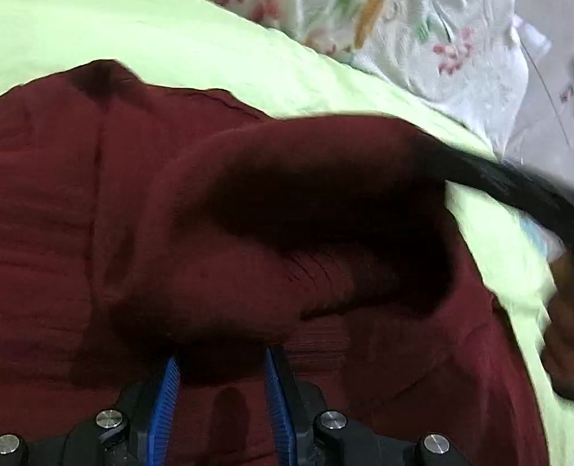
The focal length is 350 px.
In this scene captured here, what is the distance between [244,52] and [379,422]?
347mm

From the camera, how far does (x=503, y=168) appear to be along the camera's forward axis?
14.2 cm

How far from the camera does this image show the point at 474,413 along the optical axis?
0.21 meters

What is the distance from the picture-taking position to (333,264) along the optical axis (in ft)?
0.54

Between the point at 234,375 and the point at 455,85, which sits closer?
the point at 234,375

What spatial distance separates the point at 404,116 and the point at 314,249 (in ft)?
1.39

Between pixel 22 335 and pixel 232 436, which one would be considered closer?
pixel 22 335

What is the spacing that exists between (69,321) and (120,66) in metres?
0.16

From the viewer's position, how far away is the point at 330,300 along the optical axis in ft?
0.53

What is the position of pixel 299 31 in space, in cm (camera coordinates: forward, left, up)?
(43.4, -2.9, 28.3)

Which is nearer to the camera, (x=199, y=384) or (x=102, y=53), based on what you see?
(x=199, y=384)

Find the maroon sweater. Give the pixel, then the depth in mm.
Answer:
[2, 235], 100 mm

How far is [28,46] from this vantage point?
0.17 meters

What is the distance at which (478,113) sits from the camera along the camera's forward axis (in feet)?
2.36

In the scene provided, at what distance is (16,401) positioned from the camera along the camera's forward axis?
7.7 cm

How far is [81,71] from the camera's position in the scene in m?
0.17

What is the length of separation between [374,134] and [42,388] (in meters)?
0.16

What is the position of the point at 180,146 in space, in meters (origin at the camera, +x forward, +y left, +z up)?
(0.182, 0.057, 0.049)
